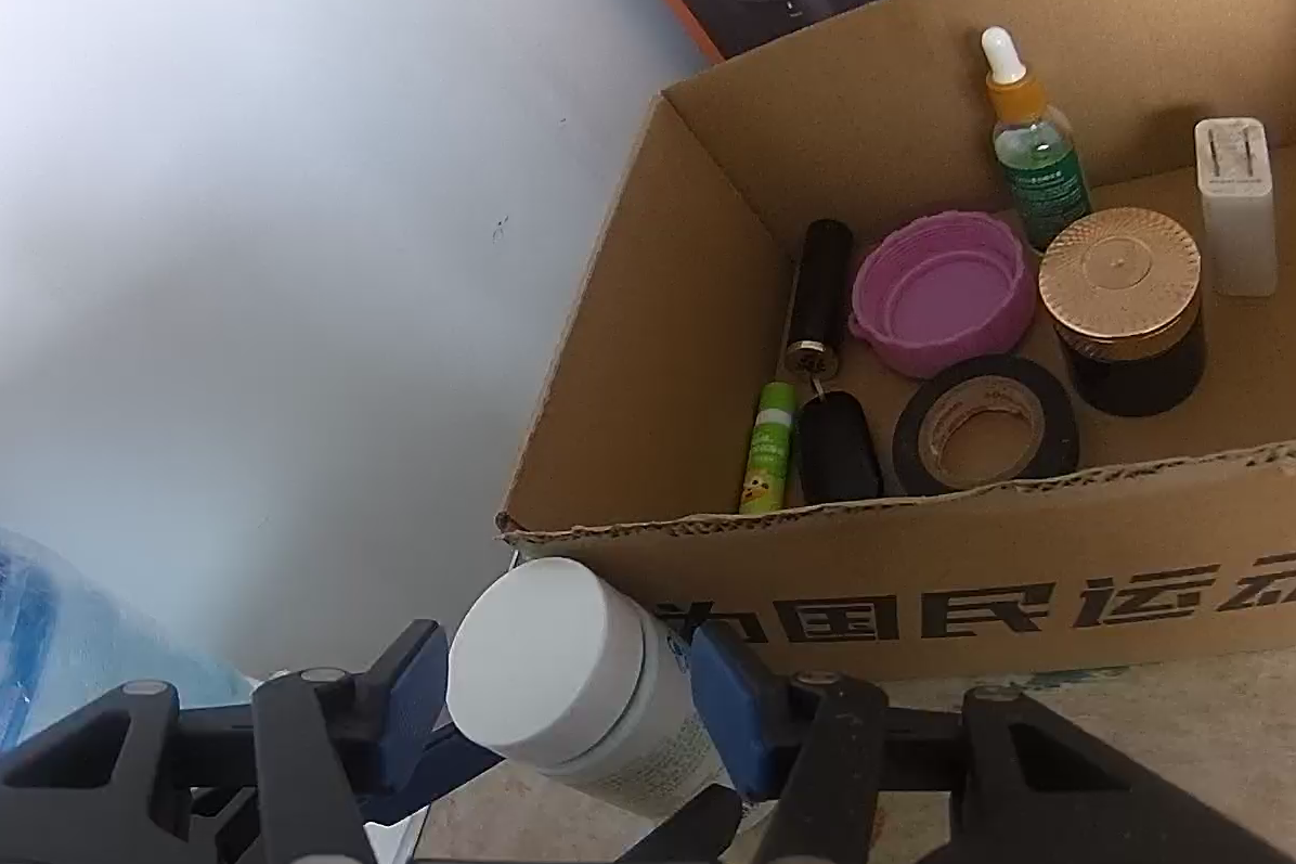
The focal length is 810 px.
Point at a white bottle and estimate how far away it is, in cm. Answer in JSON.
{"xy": [567, 679], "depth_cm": 18.0}
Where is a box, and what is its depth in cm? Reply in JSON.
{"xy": [1259, 513], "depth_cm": 11.0}
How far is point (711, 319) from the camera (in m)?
0.313
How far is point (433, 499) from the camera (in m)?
1.012
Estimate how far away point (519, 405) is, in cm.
112.0
